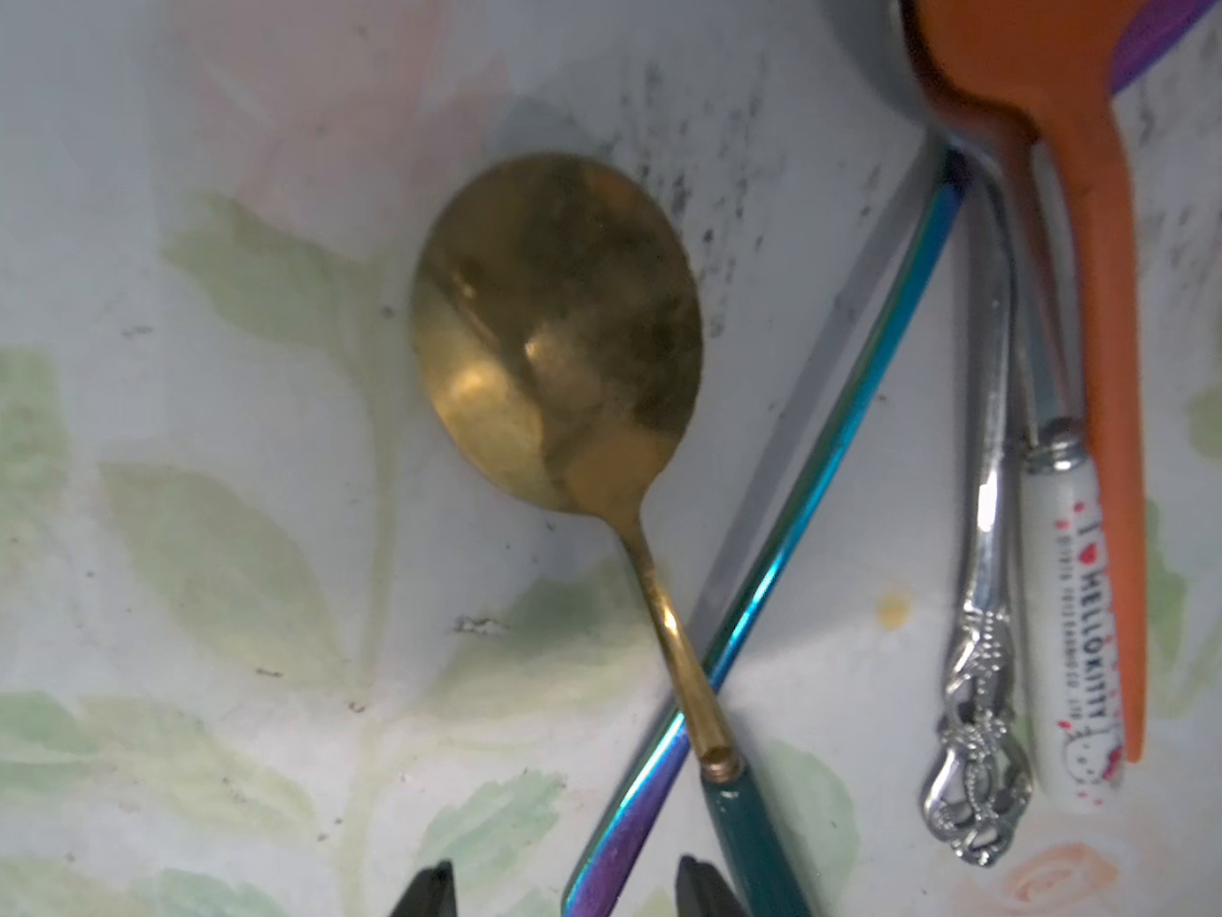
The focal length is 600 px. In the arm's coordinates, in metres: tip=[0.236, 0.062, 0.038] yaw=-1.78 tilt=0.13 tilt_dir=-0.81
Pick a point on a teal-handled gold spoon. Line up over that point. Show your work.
Teal-handled gold spoon: at (576, 414)
Going straight down, the gripper lands at: (538, 756)
Offset right in the image ≈ 0.004 m
Offset up in the image ≈ 0.066 m
Image right, in the arm's axes = (cos(yaw), sin(yaw)) = (cos(-1.78), sin(-1.78)) = (-0.208, -0.978)
Image up, in the arm's axes = (-sin(yaw), cos(yaw)) = (0.978, -0.208)
Move = offset right * image right + offset up * image up = 0.004 * (-0.208, -0.978) + 0.066 * (0.978, -0.208) = (0.064, -0.018) m
Target = tip + move = (0.236, 0.062) + (0.064, -0.018) = (0.300, 0.044) m
Distance to move = sqrt(0.064^2 + (-0.018)^2) = 0.066 m
Lined up before the move (within 0.02 m)? 0.066 >= 0.02, so no
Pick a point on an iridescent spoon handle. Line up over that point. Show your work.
Iridescent spoon handle: at (607, 855)
Going straight down, the gripper lands at: (538, 756)
Offset right in the image ≈ 0.016 m
Offset up in the image ≈ -0.025 m
Image right, in the arm's axes = (cos(yaw), sin(yaw)) = (cos(-1.78), sin(-1.78)) = (-0.208, -0.978)
Image up, in the arm's axes = (-sin(yaw), cos(yaw)) = (0.978, -0.208)
Move = offset right * image right + offset up * image up = 0.016 * (-0.208, -0.978) + (-0.025) * (0.978, -0.208) = (-0.028, -0.010) m
Target = tip + move = (0.236, 0.062) + (-0.028, -0.010) = (0.208, 0.052) m
Distance to move = sqrt((-0.028)^2 + (-0.010)^2) = 0.030 m
Lined up before the move (within 0.02 m)? 0.030 >= 0.02, so no
